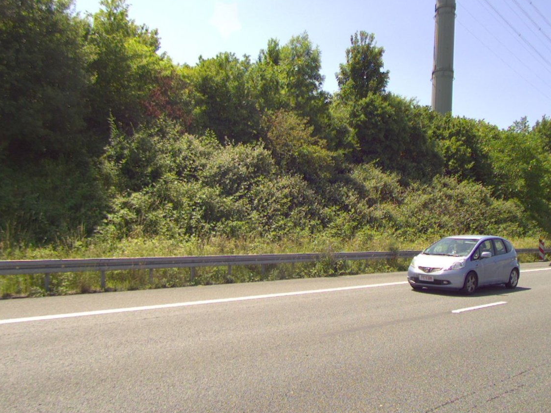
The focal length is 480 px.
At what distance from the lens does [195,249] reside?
16.3 metres

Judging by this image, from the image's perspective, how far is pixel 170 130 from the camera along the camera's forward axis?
23.1 meters

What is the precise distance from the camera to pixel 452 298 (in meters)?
11.0

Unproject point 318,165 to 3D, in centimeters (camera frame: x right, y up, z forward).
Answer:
(242, 219, 2698)

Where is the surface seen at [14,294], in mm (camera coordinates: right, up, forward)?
(-5905, -1917, 10952)

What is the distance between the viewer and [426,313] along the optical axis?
8.79m

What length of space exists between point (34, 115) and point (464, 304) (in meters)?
15.0

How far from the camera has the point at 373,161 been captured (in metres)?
32.7

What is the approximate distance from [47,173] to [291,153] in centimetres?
1192

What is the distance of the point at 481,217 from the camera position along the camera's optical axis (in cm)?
3276

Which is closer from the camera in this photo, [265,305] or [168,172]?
[265,305]

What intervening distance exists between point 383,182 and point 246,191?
11.3 m

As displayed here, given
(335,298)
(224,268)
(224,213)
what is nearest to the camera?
(335,298)

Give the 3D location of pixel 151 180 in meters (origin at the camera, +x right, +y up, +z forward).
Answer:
(-5.08, 1.01, 19.96)

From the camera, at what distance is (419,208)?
2935cm

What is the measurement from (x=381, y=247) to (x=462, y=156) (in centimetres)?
2245

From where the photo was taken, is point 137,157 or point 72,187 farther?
point 137,157

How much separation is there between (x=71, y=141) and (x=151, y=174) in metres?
3.25

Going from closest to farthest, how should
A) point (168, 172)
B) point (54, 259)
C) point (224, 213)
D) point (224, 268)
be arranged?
point (54, 259) → point (224, 268) → point (224, 213) → point (168, 172)

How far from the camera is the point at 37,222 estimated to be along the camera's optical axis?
50.3ft

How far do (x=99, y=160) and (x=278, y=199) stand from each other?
302 inches

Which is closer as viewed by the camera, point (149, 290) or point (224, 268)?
point (149, 290)

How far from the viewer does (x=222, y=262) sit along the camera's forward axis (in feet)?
48.4
